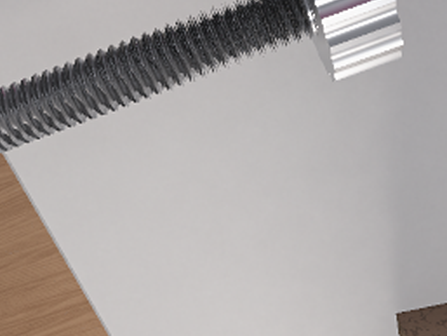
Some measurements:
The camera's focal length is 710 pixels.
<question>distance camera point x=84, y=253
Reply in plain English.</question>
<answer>The range from the camera to point x=84, y=253 is 27.7 cm.</answer>
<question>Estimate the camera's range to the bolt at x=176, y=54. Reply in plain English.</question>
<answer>Measured from the camera, the bolt at x=176, y=54 is 20.5 cm away.</answer>
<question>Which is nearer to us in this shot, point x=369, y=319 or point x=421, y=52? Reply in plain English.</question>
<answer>Out of point x=369, y=319 and point x=421, y=52, closest to the camera is point x=421, y=52.</answer>
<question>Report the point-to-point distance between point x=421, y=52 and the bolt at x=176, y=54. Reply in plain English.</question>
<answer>Measured in 3D, the distance from point x=421, y=52 to the bolt at x=176, y=54 is 9.1 cm.</answer>
